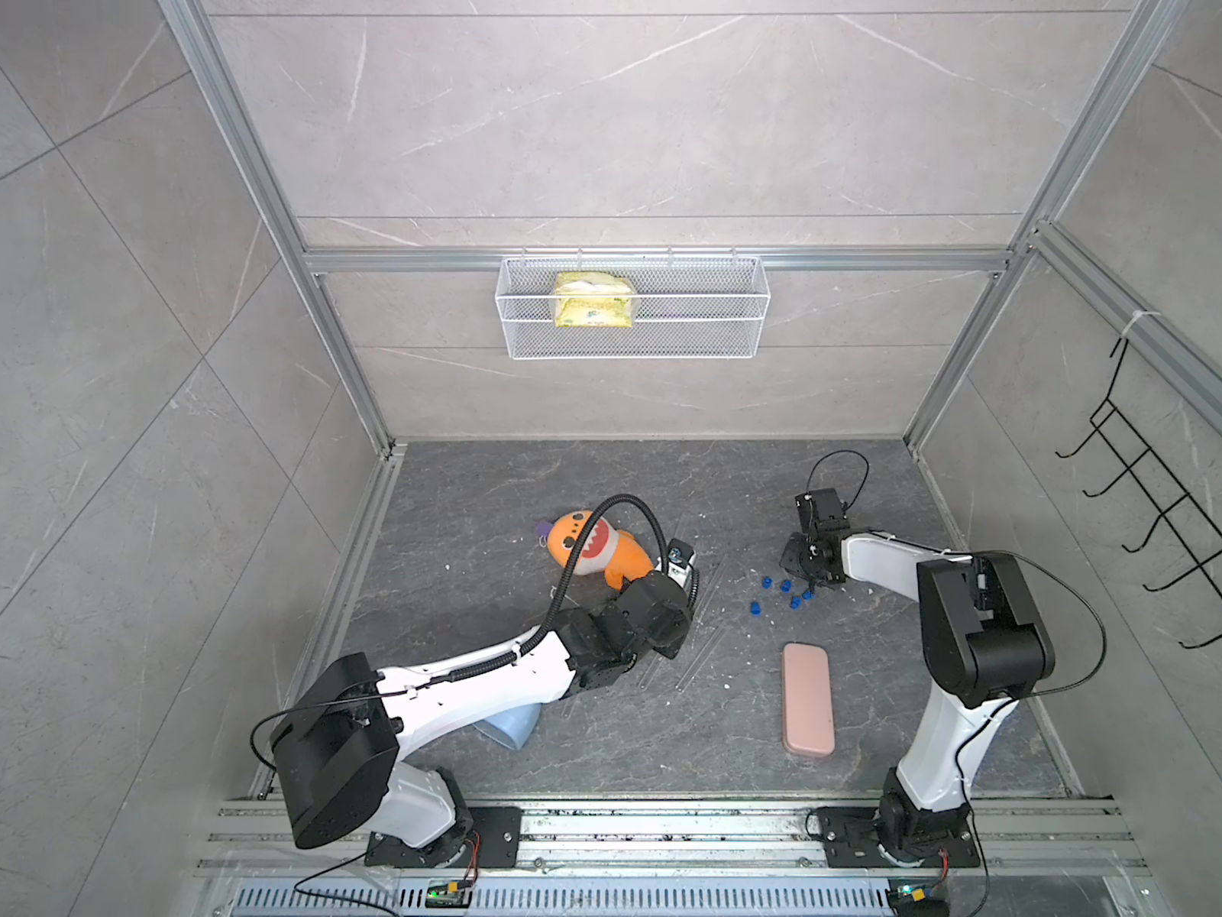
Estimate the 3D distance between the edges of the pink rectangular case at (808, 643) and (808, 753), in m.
0.165
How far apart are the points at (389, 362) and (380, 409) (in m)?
0.139
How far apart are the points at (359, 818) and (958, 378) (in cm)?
120.7
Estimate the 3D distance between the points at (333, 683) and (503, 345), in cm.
63.8
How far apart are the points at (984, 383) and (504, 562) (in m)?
0.966
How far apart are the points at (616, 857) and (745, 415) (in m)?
0.859
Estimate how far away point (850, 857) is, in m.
0.736
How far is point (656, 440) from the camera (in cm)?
124.5
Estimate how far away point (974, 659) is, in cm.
51.1
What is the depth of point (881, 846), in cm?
73.3
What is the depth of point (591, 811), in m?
0.789
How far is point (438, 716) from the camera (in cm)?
46.0
